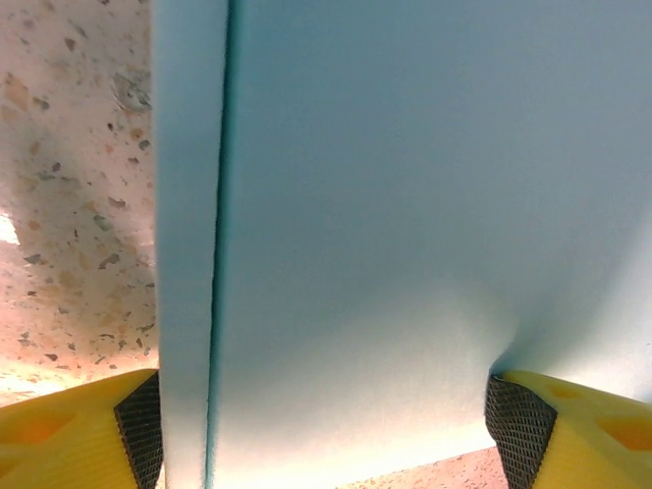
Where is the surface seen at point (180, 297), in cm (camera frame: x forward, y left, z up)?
(6.2, 2.3, -0.8)

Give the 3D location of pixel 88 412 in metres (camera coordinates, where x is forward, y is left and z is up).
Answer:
(0.068, 0.041, -0.029)

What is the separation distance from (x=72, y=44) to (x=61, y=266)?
0.04m

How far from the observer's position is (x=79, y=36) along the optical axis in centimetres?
6.6

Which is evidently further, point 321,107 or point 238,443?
point 238,443

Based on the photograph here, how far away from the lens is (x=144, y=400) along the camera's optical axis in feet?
0.26

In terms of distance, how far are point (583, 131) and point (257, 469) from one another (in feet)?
0.30

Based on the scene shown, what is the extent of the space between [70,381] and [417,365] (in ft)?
0.28

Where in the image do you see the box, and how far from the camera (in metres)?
(387, 224), 0.064 metres

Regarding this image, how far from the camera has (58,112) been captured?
0.07 metres

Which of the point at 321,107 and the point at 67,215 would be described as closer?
the point at 321,107

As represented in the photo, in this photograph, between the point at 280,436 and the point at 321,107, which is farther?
the point at 280,436

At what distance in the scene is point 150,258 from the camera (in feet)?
0.29

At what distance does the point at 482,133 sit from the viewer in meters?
0.06

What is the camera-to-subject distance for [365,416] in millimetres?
86

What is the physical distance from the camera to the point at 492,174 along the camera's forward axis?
0.06 meters

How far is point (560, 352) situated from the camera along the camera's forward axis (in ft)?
0.30

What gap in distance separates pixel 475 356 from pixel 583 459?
0.090 ft
